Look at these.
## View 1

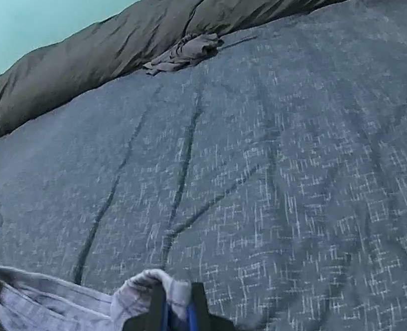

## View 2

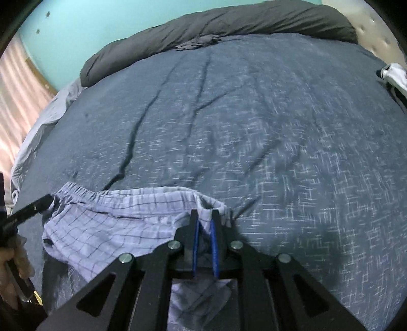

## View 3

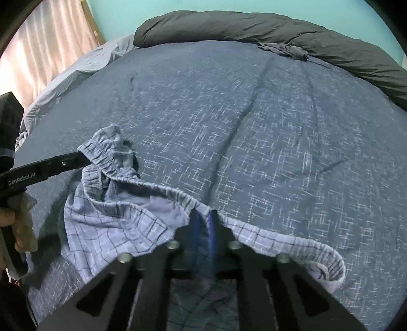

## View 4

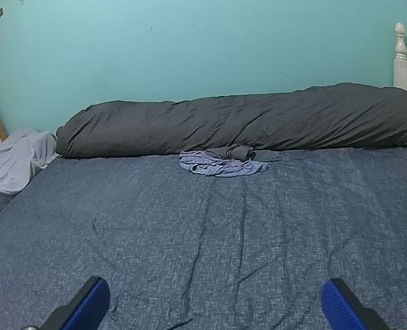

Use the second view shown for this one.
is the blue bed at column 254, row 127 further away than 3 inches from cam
Yep.
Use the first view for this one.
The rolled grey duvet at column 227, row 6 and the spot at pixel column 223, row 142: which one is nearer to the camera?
The spot at pixel column 223, row 142.
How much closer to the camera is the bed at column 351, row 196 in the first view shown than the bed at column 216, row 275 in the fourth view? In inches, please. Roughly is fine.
12 inches.
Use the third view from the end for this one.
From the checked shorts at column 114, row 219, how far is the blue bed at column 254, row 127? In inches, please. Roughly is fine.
8 inches.
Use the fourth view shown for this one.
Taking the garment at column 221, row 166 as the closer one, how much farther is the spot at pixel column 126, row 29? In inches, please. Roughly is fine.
11 inches.
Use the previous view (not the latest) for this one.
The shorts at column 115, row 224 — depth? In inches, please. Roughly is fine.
5 inches.
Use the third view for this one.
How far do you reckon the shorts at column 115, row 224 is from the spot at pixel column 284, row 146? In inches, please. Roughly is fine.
8 inches.
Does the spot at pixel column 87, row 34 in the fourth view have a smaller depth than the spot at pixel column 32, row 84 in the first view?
Nope.
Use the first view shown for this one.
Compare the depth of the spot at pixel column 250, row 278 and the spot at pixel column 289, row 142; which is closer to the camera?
The spot at pixel column 250, row 278.
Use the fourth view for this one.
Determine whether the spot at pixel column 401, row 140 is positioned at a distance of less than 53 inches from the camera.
Yep.
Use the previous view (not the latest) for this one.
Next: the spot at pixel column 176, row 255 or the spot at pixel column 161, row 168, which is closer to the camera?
The spot at pixel column 176, row 255.
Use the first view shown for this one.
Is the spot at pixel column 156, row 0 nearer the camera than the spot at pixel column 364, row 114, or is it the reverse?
The spot at pixel column 364, row 114.
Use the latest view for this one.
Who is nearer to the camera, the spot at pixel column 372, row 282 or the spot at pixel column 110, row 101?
The spot at pixel column 372, row 282.
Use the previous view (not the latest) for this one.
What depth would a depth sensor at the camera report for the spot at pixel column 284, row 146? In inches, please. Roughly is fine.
6 inches.
